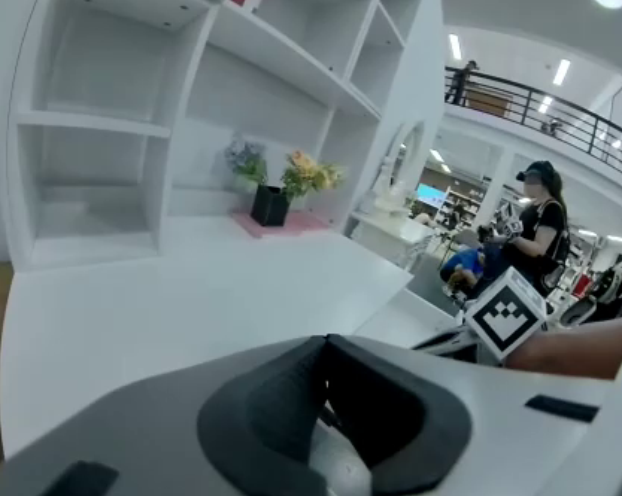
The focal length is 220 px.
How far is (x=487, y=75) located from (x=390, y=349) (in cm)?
540.5

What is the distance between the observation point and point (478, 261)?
2.444 m

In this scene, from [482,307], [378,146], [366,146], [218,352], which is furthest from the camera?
[378,146]

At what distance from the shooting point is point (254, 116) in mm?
689

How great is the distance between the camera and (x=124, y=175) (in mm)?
495

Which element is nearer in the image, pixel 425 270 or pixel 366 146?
pixel 366 146

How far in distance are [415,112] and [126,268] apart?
2.037m

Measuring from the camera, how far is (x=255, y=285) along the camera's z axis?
47.6 centimetres

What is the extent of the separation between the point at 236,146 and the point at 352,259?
52.1 cm

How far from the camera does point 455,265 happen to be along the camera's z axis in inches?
103.20

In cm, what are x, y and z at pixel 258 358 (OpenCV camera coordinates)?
(-2.2, 4.6, 9.0)

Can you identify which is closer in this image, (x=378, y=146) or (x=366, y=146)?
(x=366, y=146)

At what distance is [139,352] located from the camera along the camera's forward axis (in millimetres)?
249

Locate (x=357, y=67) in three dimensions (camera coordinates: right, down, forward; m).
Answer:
(0.193, -0.787, 0.797)

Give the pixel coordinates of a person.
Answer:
[539,222]

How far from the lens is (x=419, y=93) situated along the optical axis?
1.449m

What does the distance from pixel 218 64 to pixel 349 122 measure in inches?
22.70

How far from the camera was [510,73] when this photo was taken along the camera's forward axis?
2.711 metres
